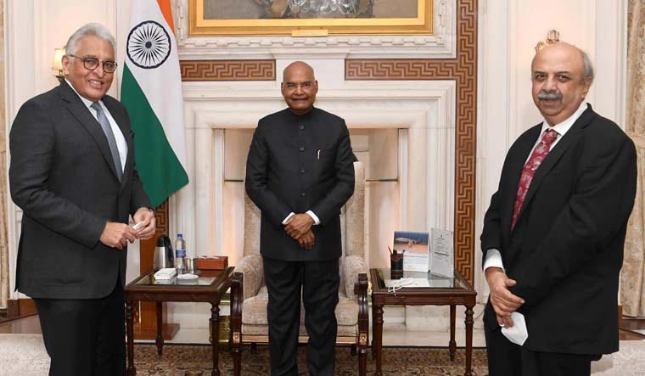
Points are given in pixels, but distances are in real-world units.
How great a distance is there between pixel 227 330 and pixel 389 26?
7.87 ft

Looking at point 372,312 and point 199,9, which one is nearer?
point 372,312

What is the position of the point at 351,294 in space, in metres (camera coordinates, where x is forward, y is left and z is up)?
(3.61, -0.17, -0.62)

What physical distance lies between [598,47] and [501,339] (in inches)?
119

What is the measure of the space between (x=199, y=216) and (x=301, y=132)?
1568mm

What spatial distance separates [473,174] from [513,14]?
115 cm

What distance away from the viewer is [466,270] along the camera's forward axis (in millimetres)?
4547

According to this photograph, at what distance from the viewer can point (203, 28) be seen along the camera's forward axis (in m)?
4.50

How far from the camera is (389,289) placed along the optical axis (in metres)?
3.33

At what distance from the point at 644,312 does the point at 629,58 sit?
6.40 feet

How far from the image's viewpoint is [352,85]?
14.7 ft

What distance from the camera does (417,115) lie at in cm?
451

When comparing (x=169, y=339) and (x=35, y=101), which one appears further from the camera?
(x=169, y=339)

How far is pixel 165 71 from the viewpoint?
13.7 ft

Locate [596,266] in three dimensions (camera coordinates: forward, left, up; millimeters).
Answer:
(1887, -833, -240)

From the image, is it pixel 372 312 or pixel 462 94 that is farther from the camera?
pixel 462 94

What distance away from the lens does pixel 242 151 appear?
496cm

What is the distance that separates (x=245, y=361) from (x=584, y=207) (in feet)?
8.64

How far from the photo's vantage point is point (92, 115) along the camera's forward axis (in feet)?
7.44

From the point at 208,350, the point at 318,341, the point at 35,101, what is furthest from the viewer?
the point at 208,350

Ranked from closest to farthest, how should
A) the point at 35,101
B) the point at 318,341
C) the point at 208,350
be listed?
the point at 35,101, the point at 318,341, the point at 208,350

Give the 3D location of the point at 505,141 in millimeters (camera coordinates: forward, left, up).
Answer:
(4410, -1301, 332)

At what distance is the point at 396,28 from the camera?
14.6 ft
